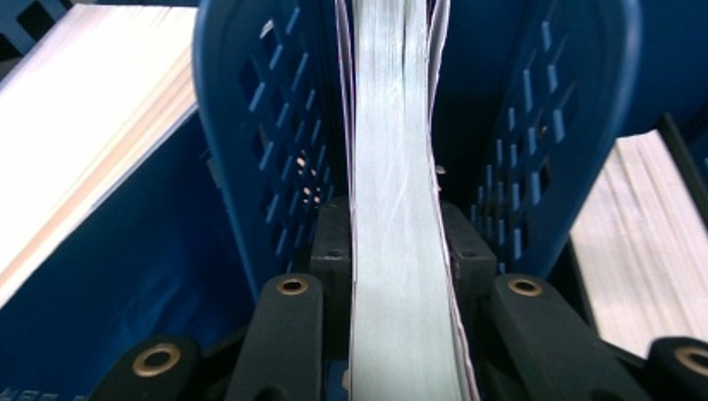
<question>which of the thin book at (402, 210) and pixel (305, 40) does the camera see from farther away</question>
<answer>Pixel (305, 40).</answer>
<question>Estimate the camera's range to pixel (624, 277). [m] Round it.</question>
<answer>0.11 m.</answer>
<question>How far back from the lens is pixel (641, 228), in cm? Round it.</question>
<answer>11 cm.</answer>
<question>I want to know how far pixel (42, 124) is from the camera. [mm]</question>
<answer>103 mm.</answer>
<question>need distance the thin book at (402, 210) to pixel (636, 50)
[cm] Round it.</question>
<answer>5 cm.</answer>
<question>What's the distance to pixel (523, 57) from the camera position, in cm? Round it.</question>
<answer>14 cm.</answer>
